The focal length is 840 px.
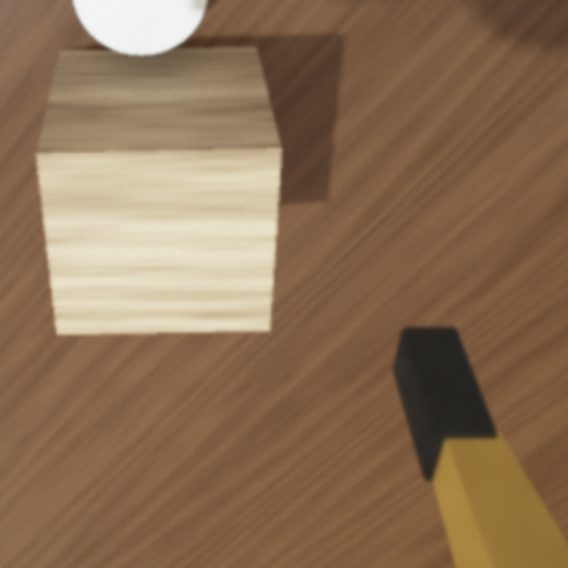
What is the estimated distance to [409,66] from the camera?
26.4cm

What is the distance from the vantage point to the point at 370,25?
25.3cm

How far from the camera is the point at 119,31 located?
0.733ft

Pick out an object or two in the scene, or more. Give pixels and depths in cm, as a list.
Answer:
- block (160, 191): 21.1 cm

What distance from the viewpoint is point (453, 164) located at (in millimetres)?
291

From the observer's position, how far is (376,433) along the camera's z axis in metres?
0.38

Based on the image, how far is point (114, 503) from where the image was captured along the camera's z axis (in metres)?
0.39

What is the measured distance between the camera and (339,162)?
0.932 ft
